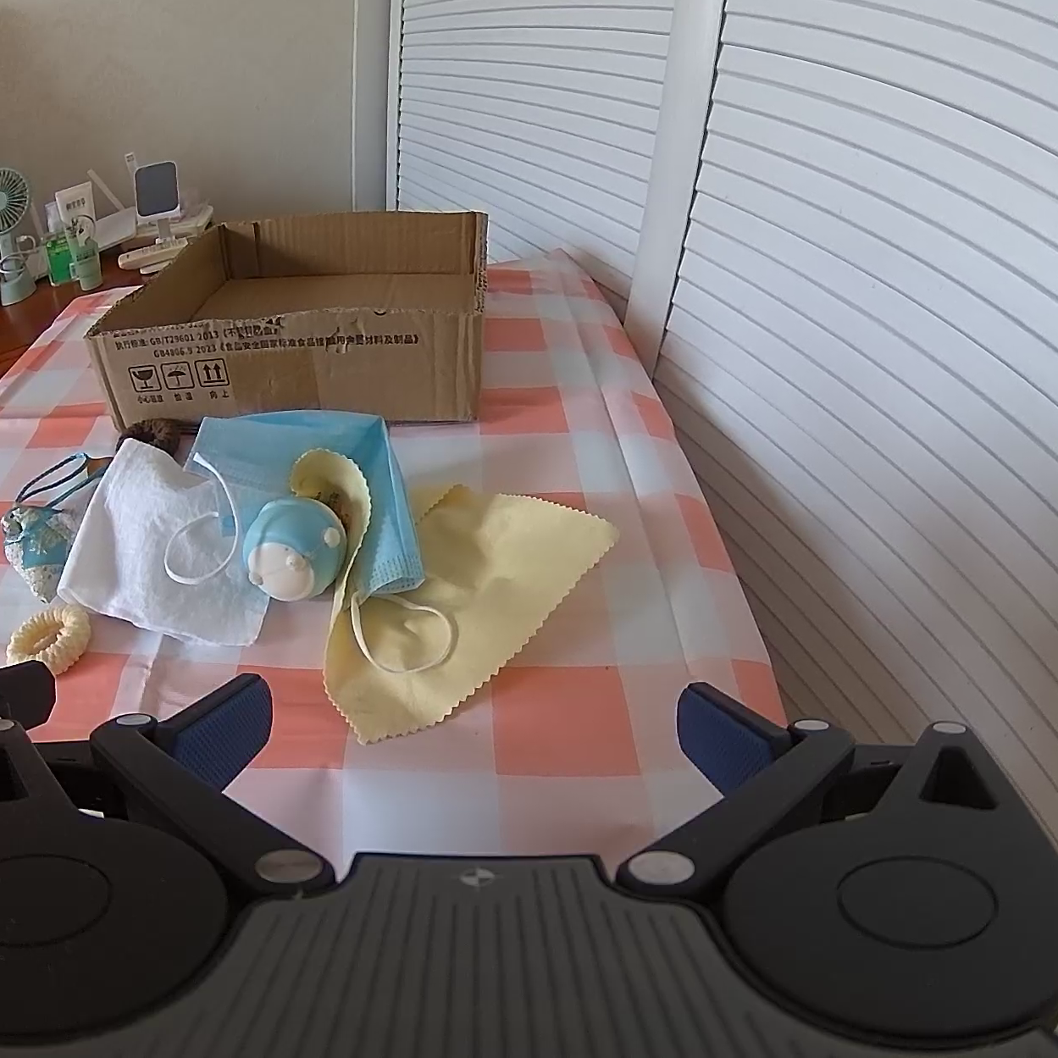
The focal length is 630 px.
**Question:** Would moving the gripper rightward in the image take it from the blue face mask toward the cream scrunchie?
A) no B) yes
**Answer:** A) no

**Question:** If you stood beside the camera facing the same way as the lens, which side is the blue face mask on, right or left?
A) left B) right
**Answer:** A) left

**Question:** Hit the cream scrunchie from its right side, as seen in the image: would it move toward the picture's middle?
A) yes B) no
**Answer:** B) no

